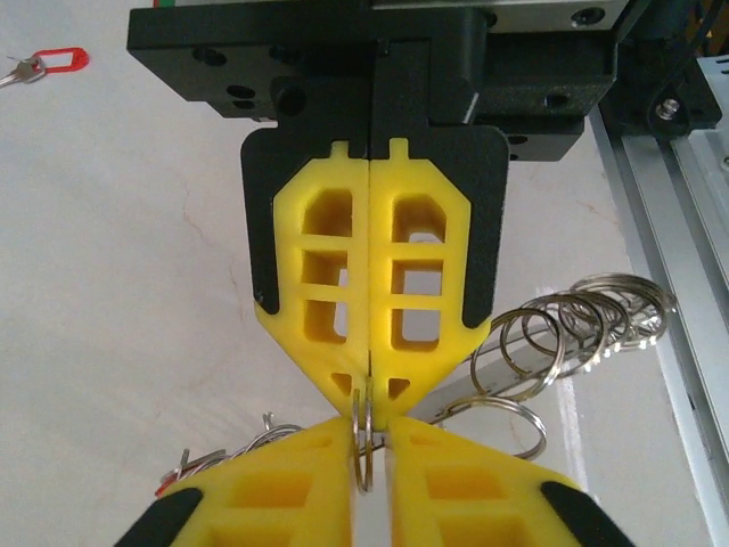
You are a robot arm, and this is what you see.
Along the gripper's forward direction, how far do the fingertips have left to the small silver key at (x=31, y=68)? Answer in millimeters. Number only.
321
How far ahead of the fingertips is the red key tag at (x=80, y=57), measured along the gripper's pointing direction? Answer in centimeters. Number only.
33.1
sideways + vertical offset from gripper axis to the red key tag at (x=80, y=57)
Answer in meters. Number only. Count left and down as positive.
+0.236, -0.074
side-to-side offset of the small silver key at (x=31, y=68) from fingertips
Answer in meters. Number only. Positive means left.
+0.272
